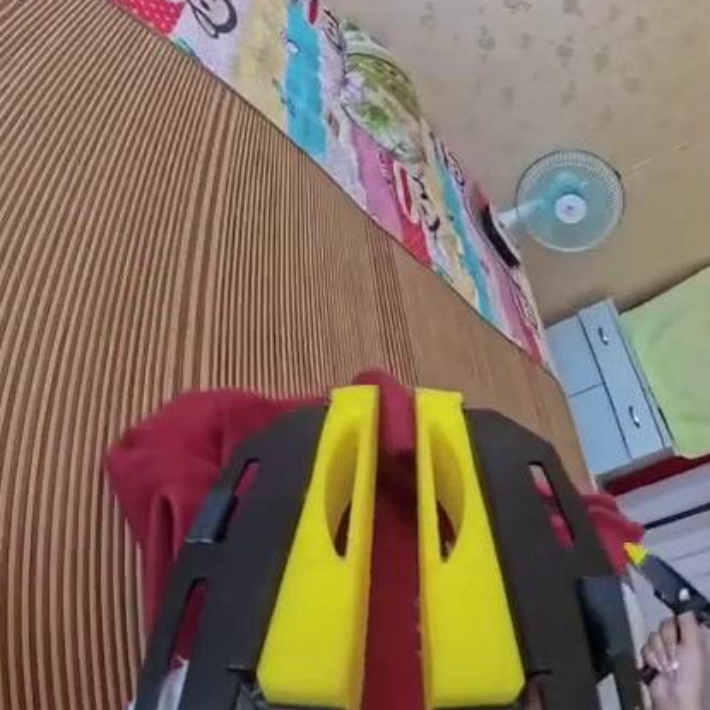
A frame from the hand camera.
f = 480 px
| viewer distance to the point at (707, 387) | 2.17 meters. |
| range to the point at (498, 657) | 0.06 meters. |
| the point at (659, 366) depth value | 2.38 meters. |
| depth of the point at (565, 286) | 2.47 meters. |
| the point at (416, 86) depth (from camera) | 1.47 meters. |
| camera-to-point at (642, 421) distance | 2.21 meters. |
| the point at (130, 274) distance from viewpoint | 0.38 meters. |
